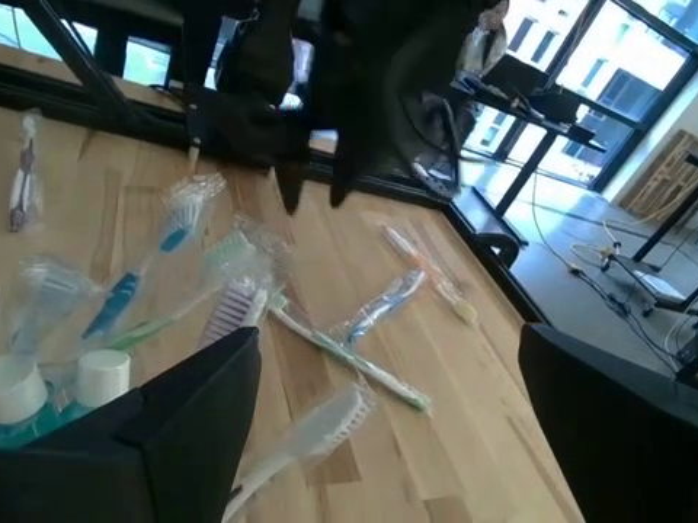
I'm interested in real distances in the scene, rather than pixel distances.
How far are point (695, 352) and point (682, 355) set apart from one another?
0.474 ft

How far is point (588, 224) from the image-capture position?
14.303 ft

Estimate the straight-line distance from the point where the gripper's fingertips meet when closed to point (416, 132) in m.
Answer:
0.220

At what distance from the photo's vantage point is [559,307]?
279.0cm

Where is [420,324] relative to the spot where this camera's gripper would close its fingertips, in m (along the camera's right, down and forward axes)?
(0.068, 0.051, 0.411)

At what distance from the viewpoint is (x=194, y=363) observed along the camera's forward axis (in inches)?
3.27

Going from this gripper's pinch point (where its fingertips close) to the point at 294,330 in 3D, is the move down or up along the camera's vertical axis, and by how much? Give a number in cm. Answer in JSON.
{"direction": "down", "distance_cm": 4.4}

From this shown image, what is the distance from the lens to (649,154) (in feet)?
15.083

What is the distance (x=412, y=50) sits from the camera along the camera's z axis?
246 millimetres

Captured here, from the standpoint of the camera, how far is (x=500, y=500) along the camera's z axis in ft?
1.214

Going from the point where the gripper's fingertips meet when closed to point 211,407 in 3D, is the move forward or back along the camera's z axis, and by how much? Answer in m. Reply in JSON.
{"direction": "back", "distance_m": 0.032}

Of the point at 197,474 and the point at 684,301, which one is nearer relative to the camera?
the point at 197,474

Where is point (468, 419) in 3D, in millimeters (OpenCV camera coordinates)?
(111, 145, 431)

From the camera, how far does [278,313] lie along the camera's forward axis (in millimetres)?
432

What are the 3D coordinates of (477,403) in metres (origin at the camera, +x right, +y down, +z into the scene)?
(0.125, 0.137, 0.452)

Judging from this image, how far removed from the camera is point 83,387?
21.6cm

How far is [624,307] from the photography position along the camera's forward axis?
3177 millimetres

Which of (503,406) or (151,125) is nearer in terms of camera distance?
(503,406)

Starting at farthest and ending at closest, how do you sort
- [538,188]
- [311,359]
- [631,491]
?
[538,188] → [311,359] → [631,491]

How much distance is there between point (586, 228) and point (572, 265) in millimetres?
1042

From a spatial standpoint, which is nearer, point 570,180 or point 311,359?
point 311,359

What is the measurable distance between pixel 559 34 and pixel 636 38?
0.921m

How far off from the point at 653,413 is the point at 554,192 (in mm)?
5145

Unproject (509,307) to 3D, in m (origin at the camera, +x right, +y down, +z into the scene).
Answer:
(0.218, 0.062, 0.634)

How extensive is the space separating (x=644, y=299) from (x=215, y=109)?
3.844m

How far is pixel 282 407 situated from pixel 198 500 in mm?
296

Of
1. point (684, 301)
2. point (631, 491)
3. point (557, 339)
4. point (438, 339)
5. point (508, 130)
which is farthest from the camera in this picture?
point (508, 130)
